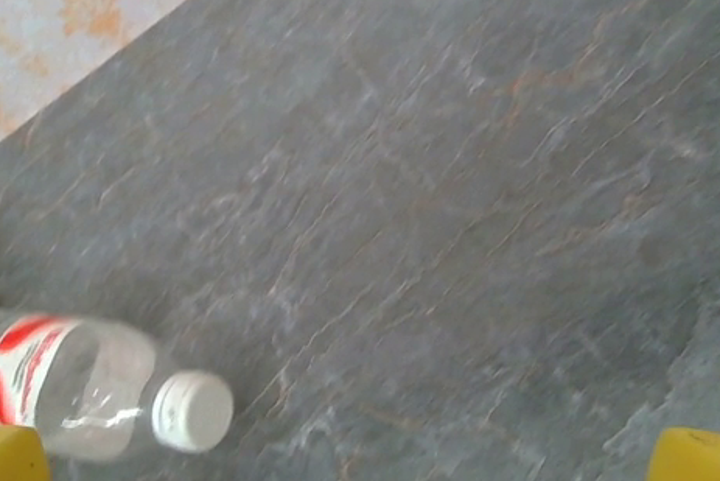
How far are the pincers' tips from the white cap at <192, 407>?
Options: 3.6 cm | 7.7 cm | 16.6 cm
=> 16.6 cm
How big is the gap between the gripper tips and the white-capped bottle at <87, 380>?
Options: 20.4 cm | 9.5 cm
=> 20.4 cm
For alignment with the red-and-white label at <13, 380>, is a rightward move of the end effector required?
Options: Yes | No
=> No
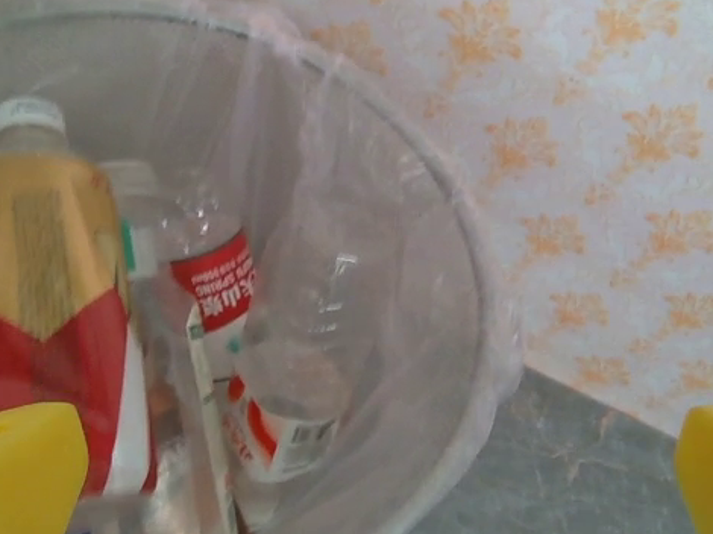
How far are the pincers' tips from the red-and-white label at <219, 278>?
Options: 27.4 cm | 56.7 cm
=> 27.4 cm
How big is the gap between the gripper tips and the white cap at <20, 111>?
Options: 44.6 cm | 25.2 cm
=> 25.2 cm
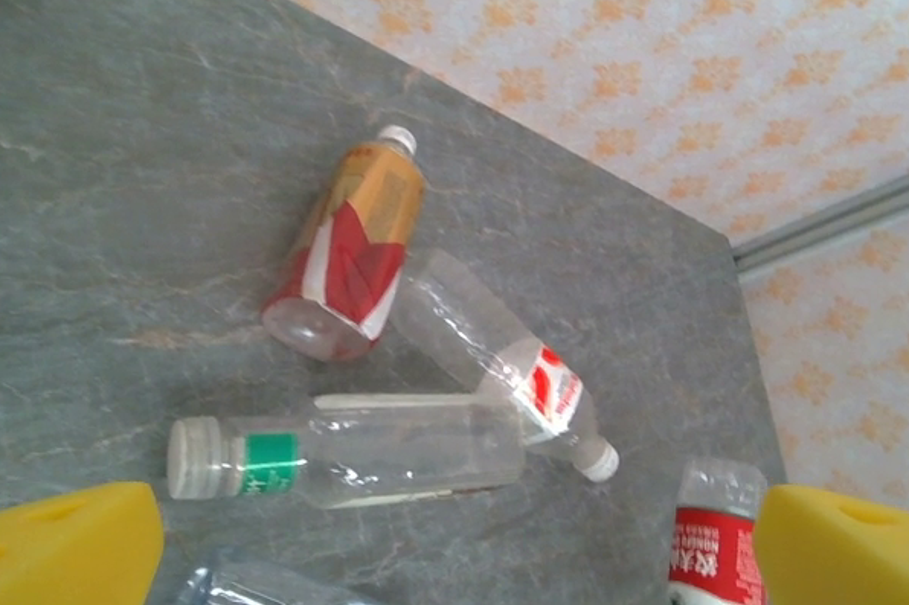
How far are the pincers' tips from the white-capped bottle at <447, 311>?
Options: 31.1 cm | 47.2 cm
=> 31.1 cm
